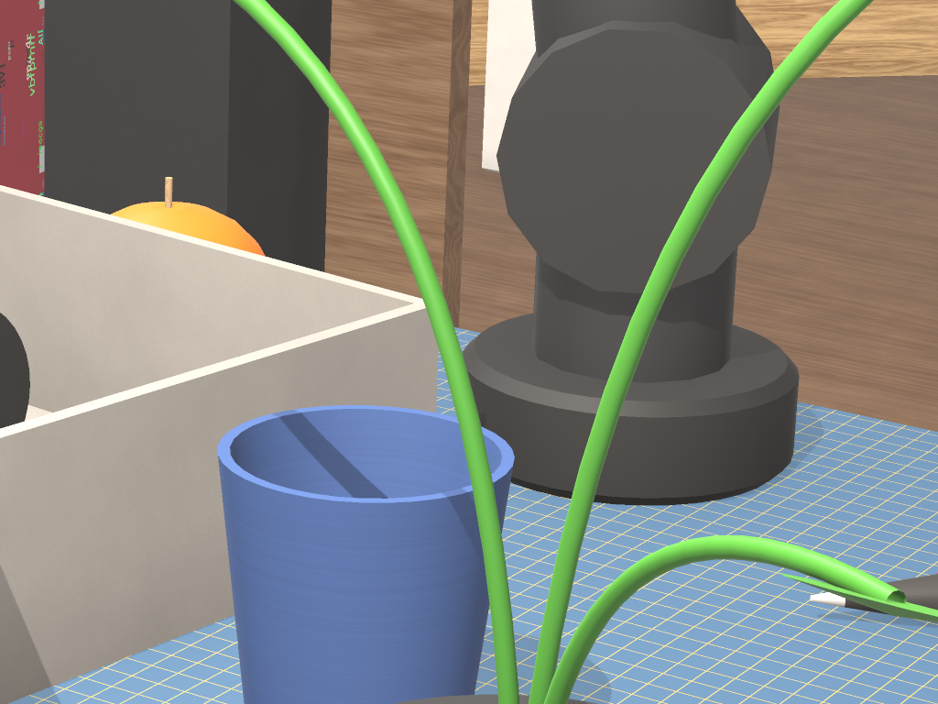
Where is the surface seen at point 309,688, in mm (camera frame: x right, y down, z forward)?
(-38, 80, 744)

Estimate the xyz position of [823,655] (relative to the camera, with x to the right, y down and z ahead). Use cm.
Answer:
(10.0, 8.6, 88.7)

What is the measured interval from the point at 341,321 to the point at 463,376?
0.392m

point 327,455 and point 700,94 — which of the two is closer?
point 327,455

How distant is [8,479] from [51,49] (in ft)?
7.067

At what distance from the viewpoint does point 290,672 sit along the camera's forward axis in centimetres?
74.4

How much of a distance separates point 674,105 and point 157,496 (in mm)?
216

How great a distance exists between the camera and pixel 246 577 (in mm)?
746

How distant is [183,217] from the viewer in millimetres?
1053

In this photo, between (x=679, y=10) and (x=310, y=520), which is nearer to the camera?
(x=310, y=520)

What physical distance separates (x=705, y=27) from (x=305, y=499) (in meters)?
0.313

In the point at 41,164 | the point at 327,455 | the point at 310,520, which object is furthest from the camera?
the point at 41,164

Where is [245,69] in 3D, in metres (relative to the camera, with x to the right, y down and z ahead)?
(-0.203, -0.257, 2.847)

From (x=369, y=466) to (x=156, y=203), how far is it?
30.2 centimetres

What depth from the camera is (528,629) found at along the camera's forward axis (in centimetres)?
89.7

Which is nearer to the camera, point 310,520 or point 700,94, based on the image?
point 310,520

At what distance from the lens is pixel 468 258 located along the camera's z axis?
3674 mm

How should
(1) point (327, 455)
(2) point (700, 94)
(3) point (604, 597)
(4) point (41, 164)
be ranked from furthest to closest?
(4) point (41, 164) → (2) point (700, 94) → (1) point (327, 455) → (3) point (604, 597)

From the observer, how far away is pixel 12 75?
1101 millimetres

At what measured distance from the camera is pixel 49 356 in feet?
3.444

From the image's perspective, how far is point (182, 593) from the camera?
2.880 ft

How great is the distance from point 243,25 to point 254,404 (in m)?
1.975

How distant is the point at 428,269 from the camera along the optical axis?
571 millimetres
